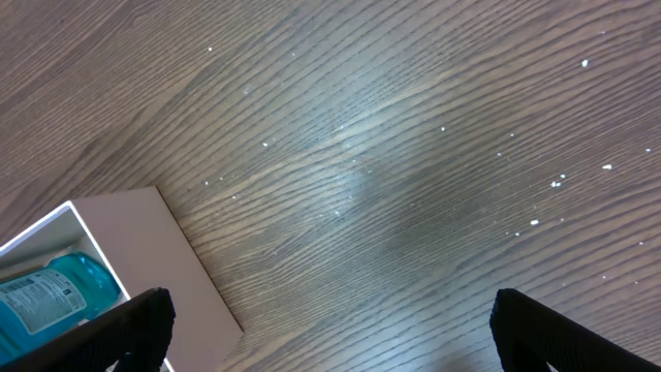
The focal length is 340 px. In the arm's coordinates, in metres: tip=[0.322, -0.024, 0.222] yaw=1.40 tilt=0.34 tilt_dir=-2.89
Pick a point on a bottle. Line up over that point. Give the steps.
Bottle: pixel (60, 295)
Where the gripper would land: (363, 194)
Error right in the image ≈ -0.291 m
Error up in the image ≈ -0.101 m
Image right, in the arm's axes = (cos(yaw), sin(yaw)) = (cos(1.40), sin(1.40)) = (0.170, 0.985)
Image up, in the arm's axes = (-sin(yaw), cos(yaw)) = (-0.985, 0.170)
Move = error right * image right + error up * image up = -0.291 * (0.170, 0.985) + (-0.101) * (-0.985, 0.170) = (0.050, -0.304) m
New position = tip + move = (0.322, -0.024) + (0.050, -0.304) = (0.372, -0.328) m
Distance to move = sqrt(0.050^2 + (-0.304)^2) = 0.308 m
Lined up before the move (within 0.02 m)? 0.308 >= 0.02, so no
